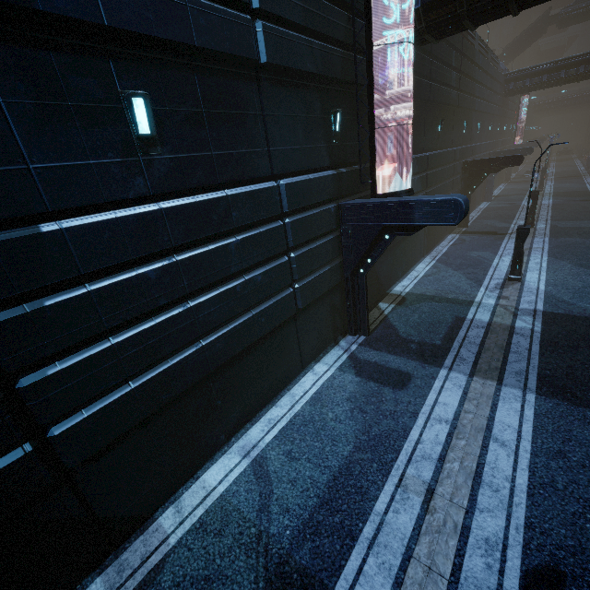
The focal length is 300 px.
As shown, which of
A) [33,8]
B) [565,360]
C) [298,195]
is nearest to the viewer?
[33,8]

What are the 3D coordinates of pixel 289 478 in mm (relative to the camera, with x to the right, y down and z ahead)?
(-111, 4016, 6441)

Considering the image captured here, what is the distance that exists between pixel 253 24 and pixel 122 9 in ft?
9.75

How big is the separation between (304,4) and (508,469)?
37.2ft

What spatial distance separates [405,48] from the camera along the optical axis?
1163 cm

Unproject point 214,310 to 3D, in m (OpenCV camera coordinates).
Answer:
(-1.73, 0.33, 6.31)

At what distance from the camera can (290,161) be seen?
7801mm

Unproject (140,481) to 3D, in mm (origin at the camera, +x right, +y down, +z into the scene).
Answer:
(-3034, 3668, 5797)

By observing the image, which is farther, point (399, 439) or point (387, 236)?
point (387, 236)

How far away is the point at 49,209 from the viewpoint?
13.5 ft

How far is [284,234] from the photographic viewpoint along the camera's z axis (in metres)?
7.70

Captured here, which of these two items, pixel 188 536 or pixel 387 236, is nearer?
pixel 188 536

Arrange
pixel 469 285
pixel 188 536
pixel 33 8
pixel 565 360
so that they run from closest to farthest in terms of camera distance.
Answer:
pixel 33 8 < pixel 188 536 < pixel 565 360 < pixel 469 285

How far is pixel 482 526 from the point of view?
517 cm

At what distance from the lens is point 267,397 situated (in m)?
8.48

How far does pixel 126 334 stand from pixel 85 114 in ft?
11.1

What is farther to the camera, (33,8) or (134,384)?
(134,384)

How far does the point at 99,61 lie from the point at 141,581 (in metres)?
8.43

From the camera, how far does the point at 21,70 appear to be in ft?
12.2

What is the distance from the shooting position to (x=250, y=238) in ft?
22.3

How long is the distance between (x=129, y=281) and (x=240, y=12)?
18.7ft

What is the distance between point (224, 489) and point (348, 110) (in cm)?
1119

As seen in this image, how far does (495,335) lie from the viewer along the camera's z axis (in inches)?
397
